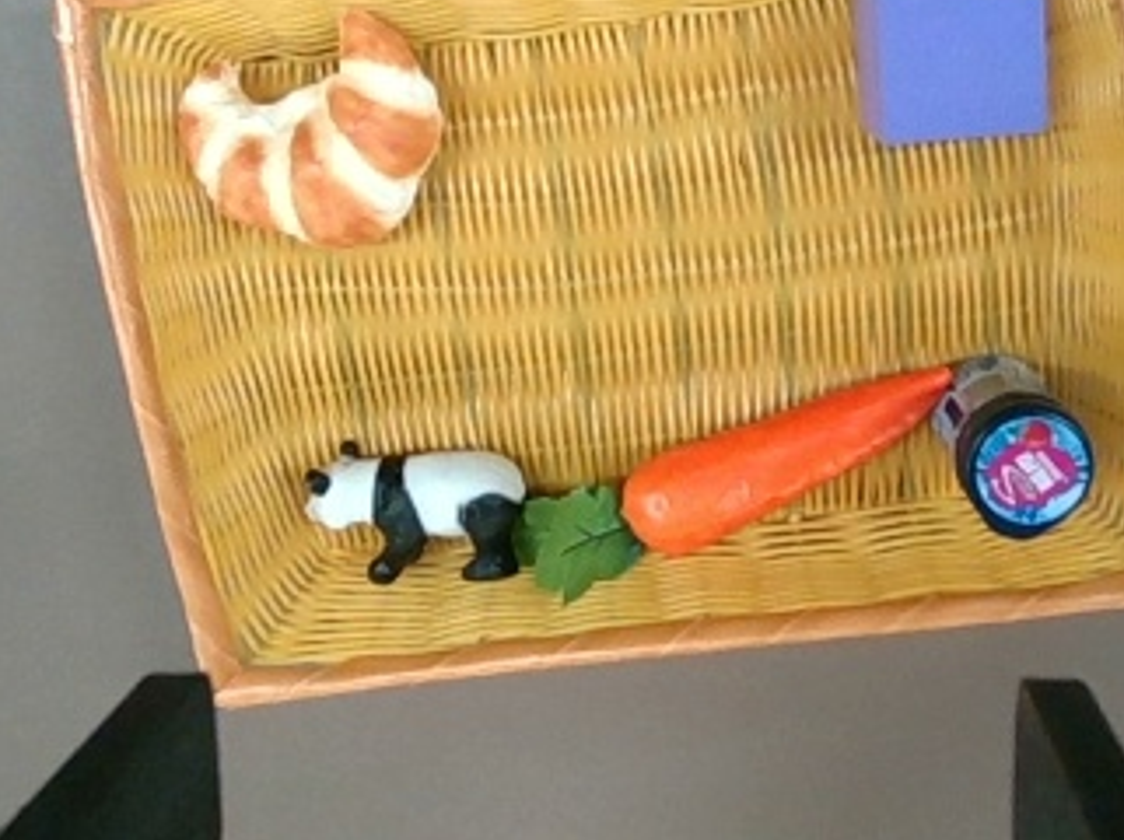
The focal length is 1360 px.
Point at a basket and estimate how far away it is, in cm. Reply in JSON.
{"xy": [663, 246], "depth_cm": 56.1}
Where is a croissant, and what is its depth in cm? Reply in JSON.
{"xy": [320, 162], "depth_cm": 51.1}
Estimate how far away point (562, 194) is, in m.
0.560
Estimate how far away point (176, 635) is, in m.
0.591
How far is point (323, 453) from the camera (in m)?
0.569
